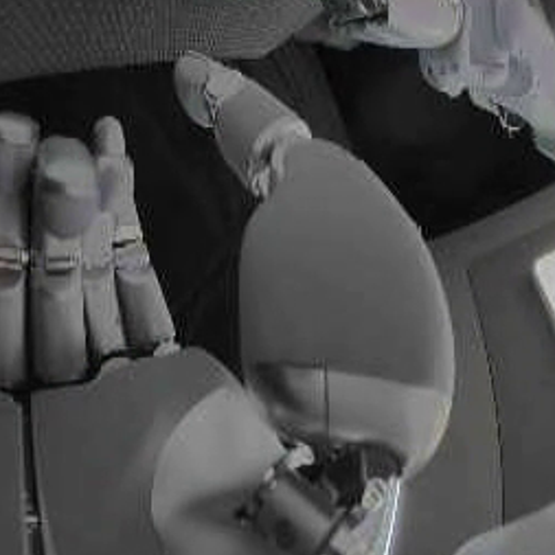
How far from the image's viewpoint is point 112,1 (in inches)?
6.82

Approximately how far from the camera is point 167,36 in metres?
0.298

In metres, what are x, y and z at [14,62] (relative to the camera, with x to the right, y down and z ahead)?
(-0.218, -0.139, 0.146)

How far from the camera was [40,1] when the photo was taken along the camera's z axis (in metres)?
0.116

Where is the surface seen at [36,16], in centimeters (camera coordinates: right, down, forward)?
(-17.2, -15.1, 12.5)

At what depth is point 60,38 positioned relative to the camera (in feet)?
0.545

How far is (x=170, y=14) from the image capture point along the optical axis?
253 millimetres

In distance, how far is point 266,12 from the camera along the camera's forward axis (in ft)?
1.378

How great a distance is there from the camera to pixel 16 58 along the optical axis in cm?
14.4

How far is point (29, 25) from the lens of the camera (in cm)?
12.7

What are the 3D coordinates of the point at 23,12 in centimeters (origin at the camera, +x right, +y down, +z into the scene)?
(-17.2, -14.5, 11.1)

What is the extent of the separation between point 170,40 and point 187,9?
2.32 inches

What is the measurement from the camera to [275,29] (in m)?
0.539
